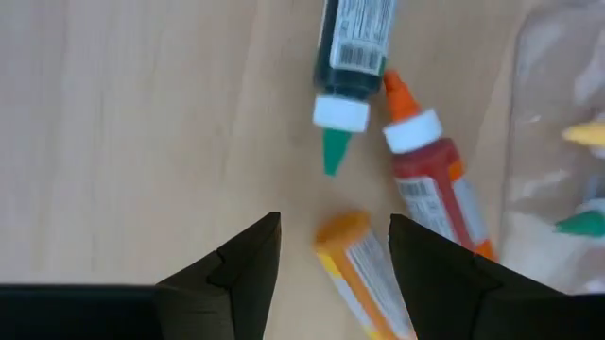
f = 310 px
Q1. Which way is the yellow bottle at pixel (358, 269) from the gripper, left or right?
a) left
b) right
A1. b)

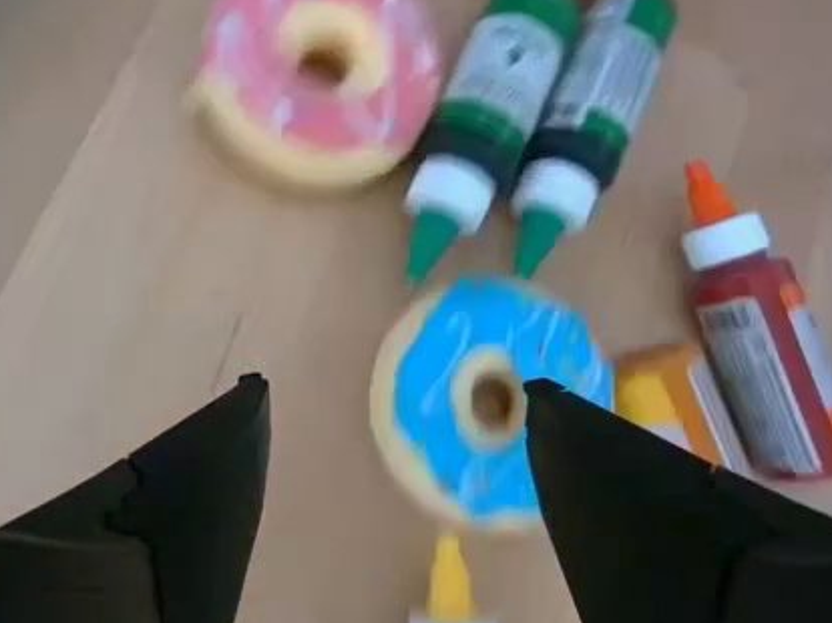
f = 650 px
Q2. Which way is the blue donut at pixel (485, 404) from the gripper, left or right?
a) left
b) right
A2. b)

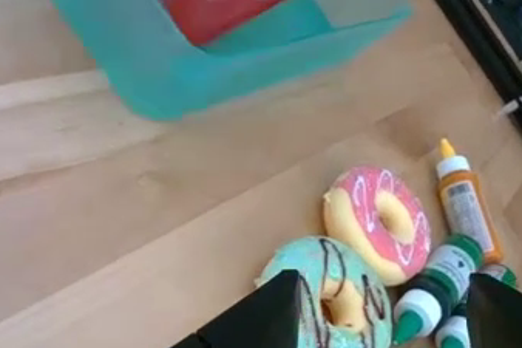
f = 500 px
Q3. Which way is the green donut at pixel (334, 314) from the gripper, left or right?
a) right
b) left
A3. b)

